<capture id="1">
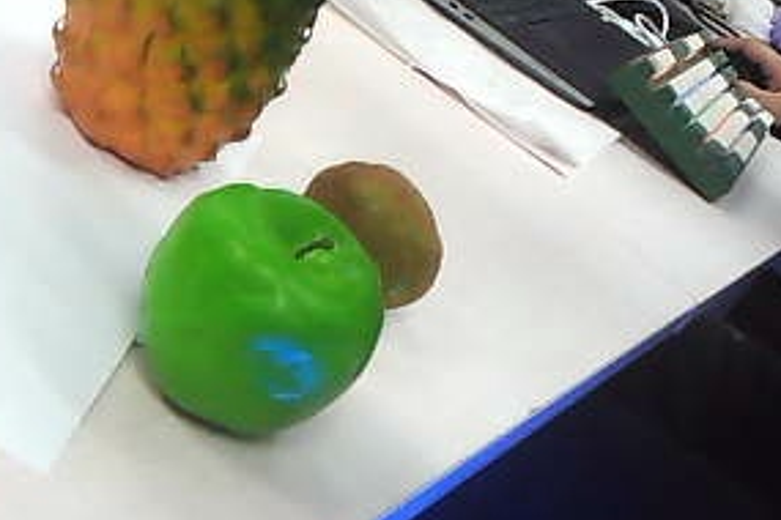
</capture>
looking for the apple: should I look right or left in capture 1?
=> Left
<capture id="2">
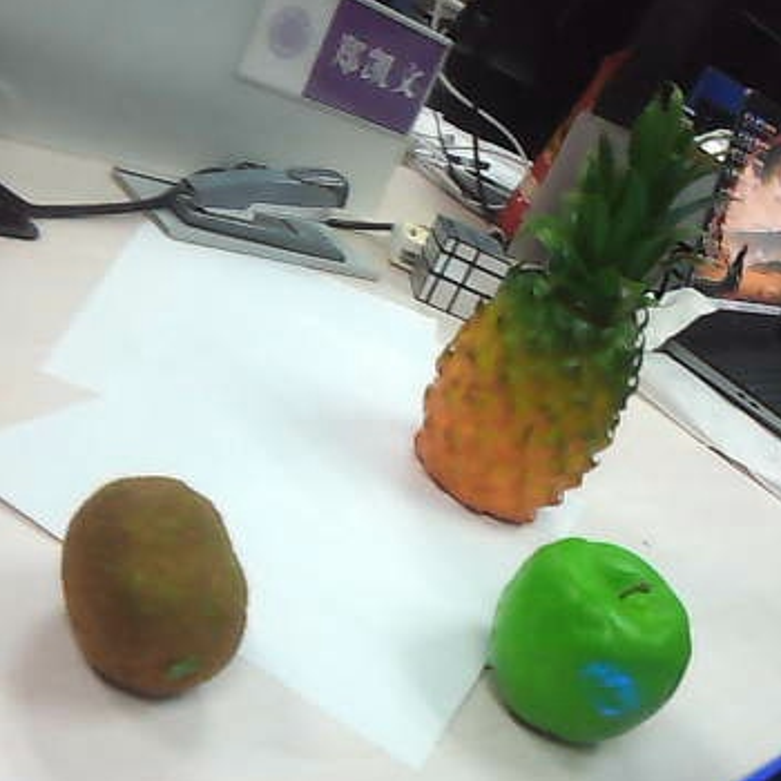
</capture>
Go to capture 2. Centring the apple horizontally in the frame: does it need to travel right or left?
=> Left
